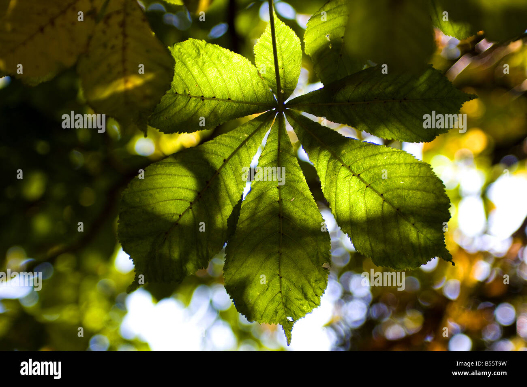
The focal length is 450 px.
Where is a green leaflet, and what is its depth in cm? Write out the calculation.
Pixel: (277, 243)
Endpoints: (282, 115), (288, 342)
Apparent size = √((288 − 282)² + (342 − 115)²) = 227 px
True size ≈ 17.5 cm
Distance = focal length × true size / apparent size = 450 × 17.5 / 227 = 34.7 cm
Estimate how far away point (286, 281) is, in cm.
34.8
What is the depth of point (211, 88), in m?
0.35
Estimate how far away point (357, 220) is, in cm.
34.0
